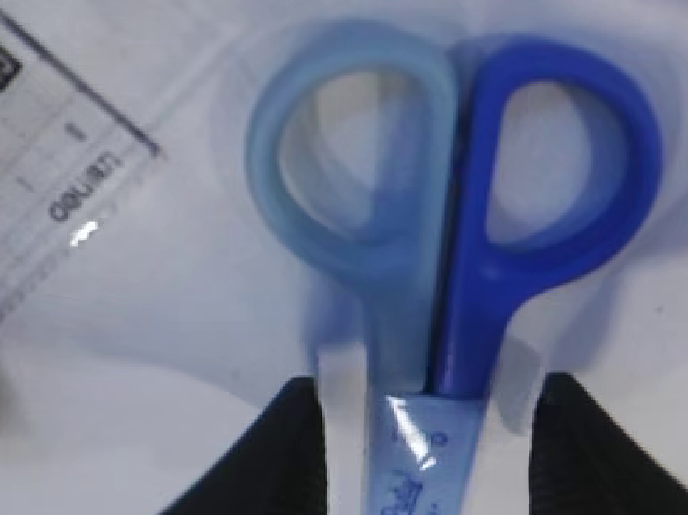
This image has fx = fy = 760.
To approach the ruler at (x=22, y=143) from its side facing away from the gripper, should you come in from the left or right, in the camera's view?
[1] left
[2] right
[1]
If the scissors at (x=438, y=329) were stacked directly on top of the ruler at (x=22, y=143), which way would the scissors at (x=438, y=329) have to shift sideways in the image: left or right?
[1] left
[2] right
[1]
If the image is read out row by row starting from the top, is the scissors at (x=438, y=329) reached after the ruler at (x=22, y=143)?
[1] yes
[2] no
[1]
